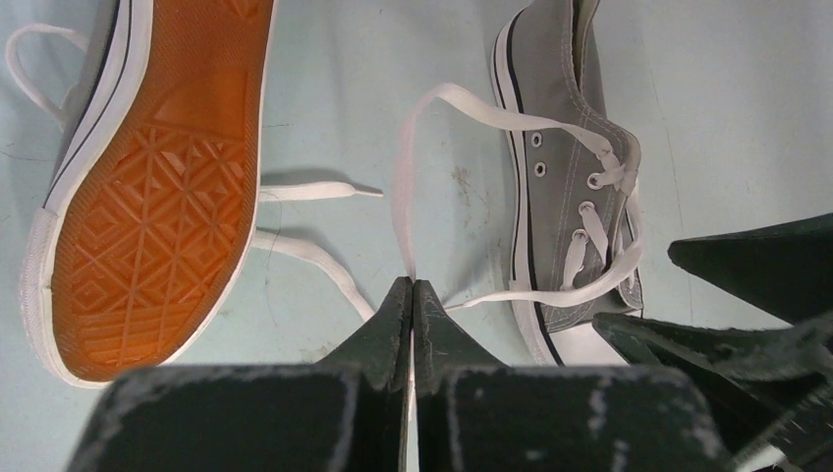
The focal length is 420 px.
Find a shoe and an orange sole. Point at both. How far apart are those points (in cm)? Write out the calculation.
Shoe: pixel (574, 280), depth ≈ 24.5 cm
Orange sole: pixel (160, 211), depth ≈ 19.3 cm
Gap across the image ≈ 21.2 cm
Depth gap = 24.5 - 19.3 = 5.2 cm
Total distance = sqrt(gap across the image^2 + depth gap^2) = sqrt(21.2^2 + 5.2^2) = 21.8 cm
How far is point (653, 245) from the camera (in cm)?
31.6
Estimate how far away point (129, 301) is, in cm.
19.4
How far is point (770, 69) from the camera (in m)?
0.34
